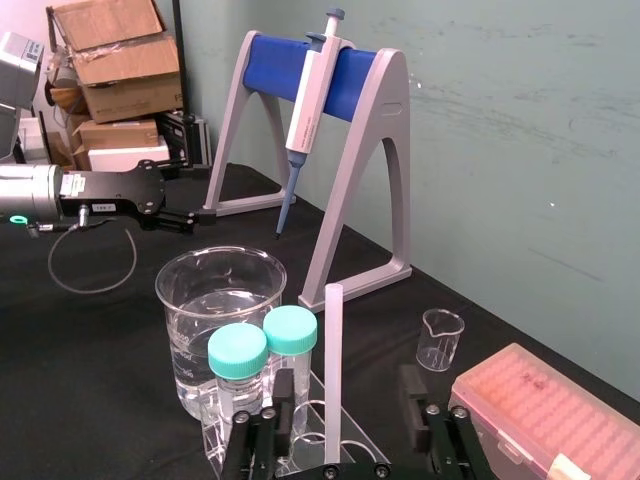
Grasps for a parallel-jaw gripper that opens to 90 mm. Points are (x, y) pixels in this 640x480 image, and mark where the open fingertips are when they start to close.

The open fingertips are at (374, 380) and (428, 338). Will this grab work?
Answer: No

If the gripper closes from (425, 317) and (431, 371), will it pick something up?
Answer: Yes

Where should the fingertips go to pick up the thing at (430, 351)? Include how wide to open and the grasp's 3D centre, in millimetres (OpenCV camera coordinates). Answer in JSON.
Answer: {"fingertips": [[407, 333], [468, 354]], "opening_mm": 60, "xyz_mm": [111, 96, 387]}

